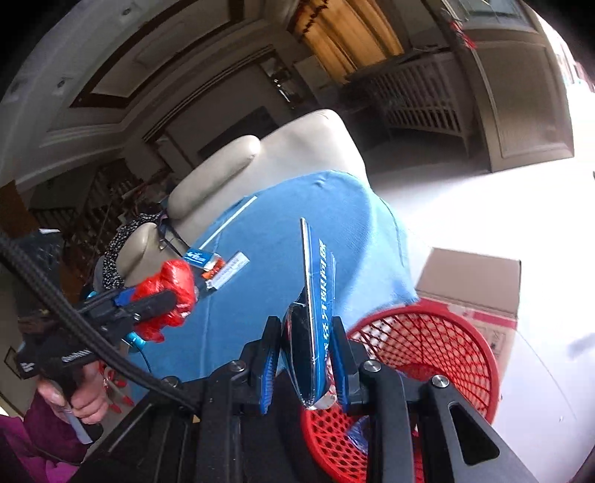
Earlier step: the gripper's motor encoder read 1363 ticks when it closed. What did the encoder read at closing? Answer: 1363 ticks
How much more remote from the camera is the cardboard box at (476, 282) than the flat blue foil wrapper at (315, 297)? Answer: around 24.3 centimetres
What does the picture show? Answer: A gripper holds a blue packet near a red plastic basket, with a blue cloth-covered surface, a cardboard box and another hand-held gripper with something red in a living space.
what depth is the point at (147, 264) at Answer: around 101.4 centimetres
Could you work out the distance between the cardboard box at (476, 282) and the point at (156, 139)? Answer: around 540.9 centimetres
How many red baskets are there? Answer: There is one red basket.
